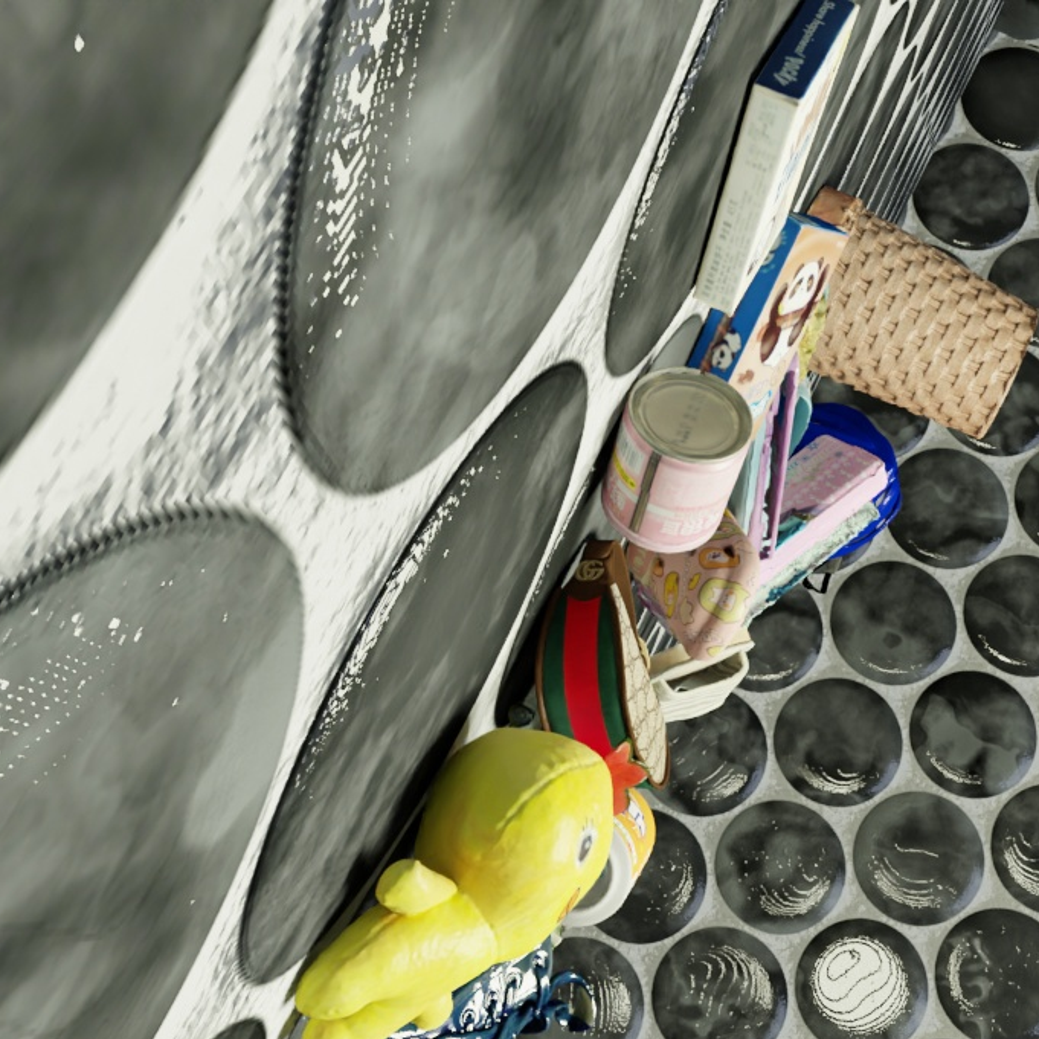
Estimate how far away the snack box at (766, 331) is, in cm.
88.5
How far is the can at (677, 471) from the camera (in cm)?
72.9
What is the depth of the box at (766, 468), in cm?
103.4
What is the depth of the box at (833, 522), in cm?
119.6
